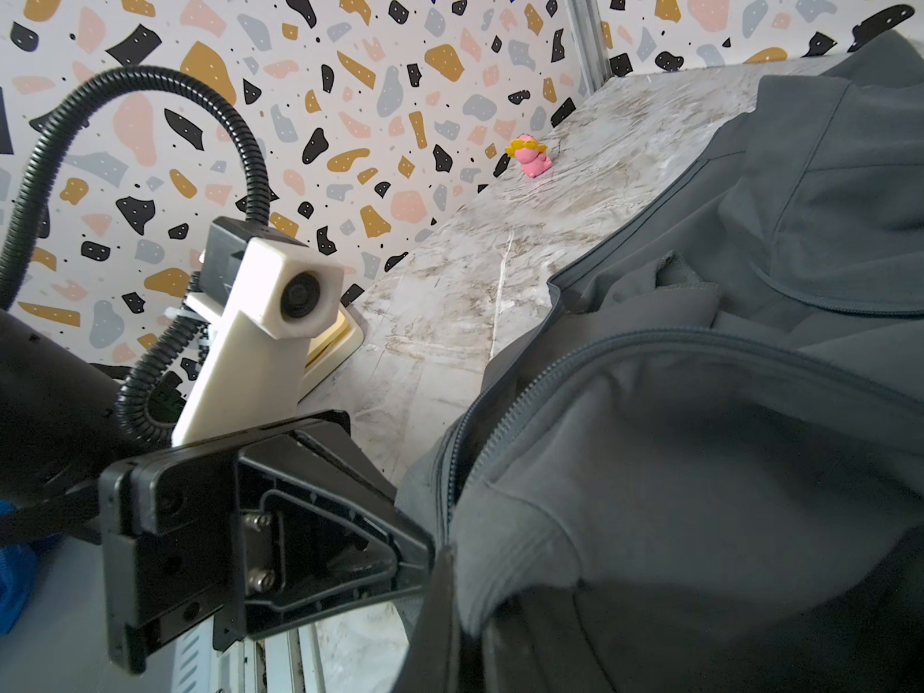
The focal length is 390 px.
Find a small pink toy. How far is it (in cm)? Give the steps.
Pixel: (526, 150)
Edge pixels: (517, 138), (545, 170)
Apparent size = sqrt((545 - 517)^2 + (170 - 138)^2) = 43 px
Actual size ≈ 5.8 cm
Distance from the camera = focal length * actual size / apparent size = 390 * 5.8 / 43 = 52.6 cm
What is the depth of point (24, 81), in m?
0.417
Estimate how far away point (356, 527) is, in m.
0.131
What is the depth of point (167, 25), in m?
0.451
